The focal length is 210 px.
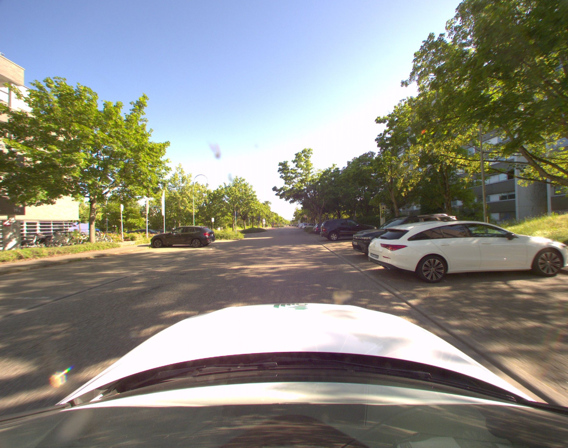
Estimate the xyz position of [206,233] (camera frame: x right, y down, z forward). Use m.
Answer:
(-5.79, 0.77, 15.19)

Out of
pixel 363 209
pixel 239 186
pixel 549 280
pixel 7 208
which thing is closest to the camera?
pixel 549 280

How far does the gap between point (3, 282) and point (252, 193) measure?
37272 mm

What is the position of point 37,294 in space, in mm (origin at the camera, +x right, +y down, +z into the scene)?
(-5987, 1687, 5083)

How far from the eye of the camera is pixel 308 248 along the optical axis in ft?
41.8

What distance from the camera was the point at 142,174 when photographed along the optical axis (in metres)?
12.3

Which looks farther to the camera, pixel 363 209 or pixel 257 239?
pixel 363 209

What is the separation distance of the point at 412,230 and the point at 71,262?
43.6 feet

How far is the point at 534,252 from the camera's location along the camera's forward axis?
16.6 ft

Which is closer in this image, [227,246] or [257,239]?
[227,246]

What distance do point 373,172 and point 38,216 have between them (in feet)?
101

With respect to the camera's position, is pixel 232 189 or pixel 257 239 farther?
pixel 232 189

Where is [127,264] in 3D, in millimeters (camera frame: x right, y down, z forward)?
(-6553, 1691, 8680)

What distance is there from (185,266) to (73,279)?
10.1ft

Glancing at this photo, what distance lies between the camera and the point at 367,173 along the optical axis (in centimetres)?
1659

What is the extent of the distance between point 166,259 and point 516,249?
12308 millimetres

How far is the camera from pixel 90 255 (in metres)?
10.5

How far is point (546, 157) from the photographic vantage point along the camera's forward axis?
459 inches

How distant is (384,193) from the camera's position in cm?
2071

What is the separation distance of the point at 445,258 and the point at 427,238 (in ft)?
1.96

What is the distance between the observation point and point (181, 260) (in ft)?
31.5

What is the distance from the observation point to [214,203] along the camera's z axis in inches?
1733

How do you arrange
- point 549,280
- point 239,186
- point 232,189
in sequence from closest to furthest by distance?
1. point 549,280
2. point 232,189
3. point 239,186
